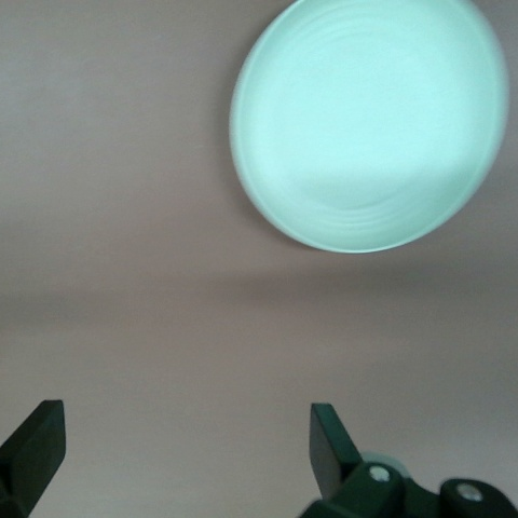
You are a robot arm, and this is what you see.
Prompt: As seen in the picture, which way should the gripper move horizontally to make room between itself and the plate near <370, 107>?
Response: left

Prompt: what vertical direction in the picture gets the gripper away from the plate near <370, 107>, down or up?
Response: down

